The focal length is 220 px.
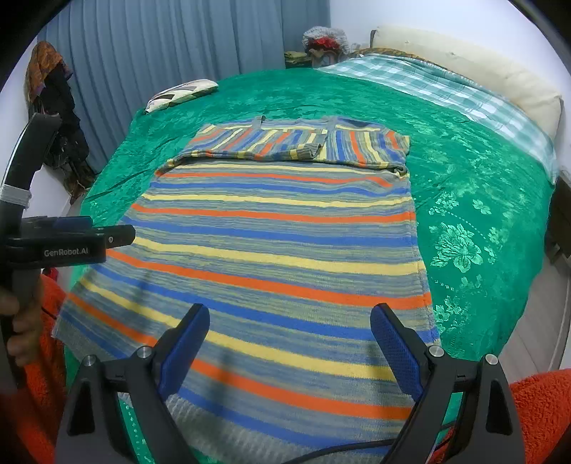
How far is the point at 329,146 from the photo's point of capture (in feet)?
1.065

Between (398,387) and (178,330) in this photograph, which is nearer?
(178,330)

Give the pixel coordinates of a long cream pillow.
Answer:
[481, 71]

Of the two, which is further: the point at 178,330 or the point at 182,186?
the point at 182,186

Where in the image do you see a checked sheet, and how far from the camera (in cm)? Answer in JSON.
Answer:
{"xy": [428, 89], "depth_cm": 81.1}

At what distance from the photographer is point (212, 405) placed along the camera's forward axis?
10.5 cm

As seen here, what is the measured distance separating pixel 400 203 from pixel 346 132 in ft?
0.723

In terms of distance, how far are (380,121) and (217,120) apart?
40.0cm

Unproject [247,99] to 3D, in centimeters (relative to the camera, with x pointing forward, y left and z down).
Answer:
(60.6, 13.5, -48.1)

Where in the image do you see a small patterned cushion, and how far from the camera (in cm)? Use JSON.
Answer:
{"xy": [182, 92], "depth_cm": 78.7}

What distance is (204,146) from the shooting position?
0.352 meters

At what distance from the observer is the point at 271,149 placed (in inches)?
12.44

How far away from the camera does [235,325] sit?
0.148 meters

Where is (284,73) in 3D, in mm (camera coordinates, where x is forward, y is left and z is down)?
(1092, 25, -1093)

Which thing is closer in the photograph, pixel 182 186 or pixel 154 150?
pixel 182 186

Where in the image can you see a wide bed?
(481, 200)

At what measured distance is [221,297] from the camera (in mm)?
164

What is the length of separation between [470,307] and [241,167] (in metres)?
0.318

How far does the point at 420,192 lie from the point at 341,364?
0.211 meters

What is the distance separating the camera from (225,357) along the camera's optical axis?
131mm

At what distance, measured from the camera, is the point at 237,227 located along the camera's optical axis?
216 mm
